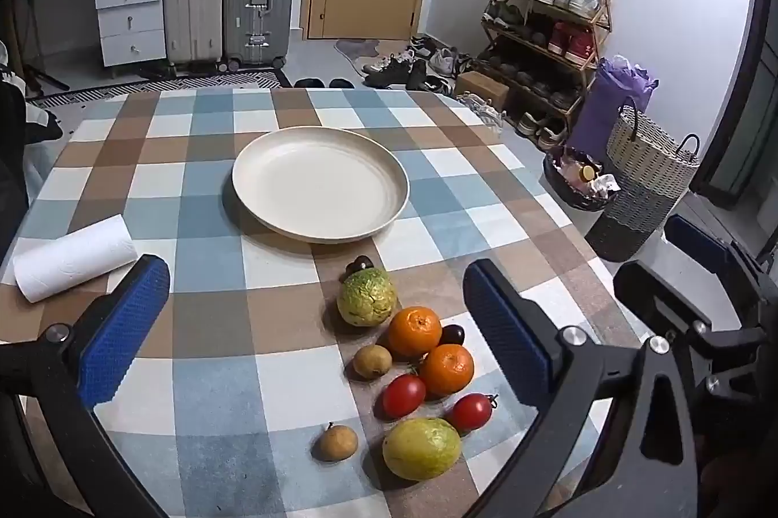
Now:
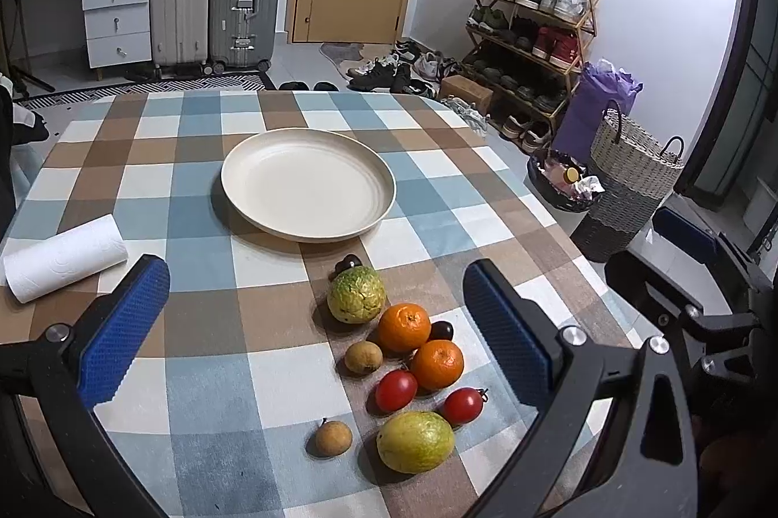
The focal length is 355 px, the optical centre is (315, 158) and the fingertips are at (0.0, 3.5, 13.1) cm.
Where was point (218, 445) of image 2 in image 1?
[222, 447]
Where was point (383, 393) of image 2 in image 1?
[390, 398]
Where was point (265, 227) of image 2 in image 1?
[275, 227]
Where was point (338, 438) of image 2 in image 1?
[343, 443]
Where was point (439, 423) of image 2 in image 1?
[445, 430]
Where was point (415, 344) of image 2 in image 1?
[425, 348]
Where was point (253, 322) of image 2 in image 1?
[261, 323]
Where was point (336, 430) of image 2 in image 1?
[341, 435]
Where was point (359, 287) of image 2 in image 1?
[369, 289]
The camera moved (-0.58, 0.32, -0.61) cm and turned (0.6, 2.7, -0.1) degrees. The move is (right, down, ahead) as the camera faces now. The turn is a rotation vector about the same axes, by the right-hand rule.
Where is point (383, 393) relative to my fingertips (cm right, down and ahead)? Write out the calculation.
Same point in image 1: (390, 398)
Lens distortion: too large to triangulate
Estimated depth ≈ 23.2 cm
Right of the camera ≈ 5.4 cm
Down from the camera ≈ 18.7 cm
Offset = (right, down, depth) - fingertips = (5.4, 18.7, 23.2) - (0.0, 3.5, 13.1) = (5.4, 15.2, 10.1) cm
Between the fingers? no
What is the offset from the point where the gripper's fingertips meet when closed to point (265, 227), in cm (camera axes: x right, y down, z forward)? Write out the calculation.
Same point in image 1: (275, 227)
Lens distortion: small
Corrected for the turn = (275, 227) rotated by (-0.6, -2.7, 0.1) degrees = (258, 231)
Shift in x = 258 - 265 = -7 px, too small to triangulate
Estimated depth ≈ 36.4 cm
Right of the camera ≈ -5.3 cm
Down from the camera ≈ 7.2 cm
Offset = (right, down, depth) - fingertips = (-5.3, 7.2, 36.4) - (0.0, 3.5, 13.1) = (-5.3, 3.7, 23.3) cm
Between the fingers? no
